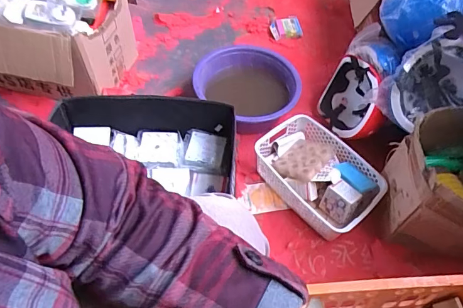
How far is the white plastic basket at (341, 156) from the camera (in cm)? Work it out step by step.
Edge pixels: (270, 130), (366, 217)
Physical size ≈ 31.5 cm
Apparent size = √((366 - 270)² + (217 - 130)²) = 130 px
Focal length ≈ 390 px
Depth = focal length × physical size / apparent size = 390 × 31.5 / 130 = 94.5 cm
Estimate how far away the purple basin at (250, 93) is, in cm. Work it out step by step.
Edge pixels: (192, 88), (302, 88)
Physical size ≈ 31.4 cm
Apparent size = 302 - 192 = 110 px
Depth = focal length × physical size / apparent size = 390 × 31.4 / 110 = 111.3 cm
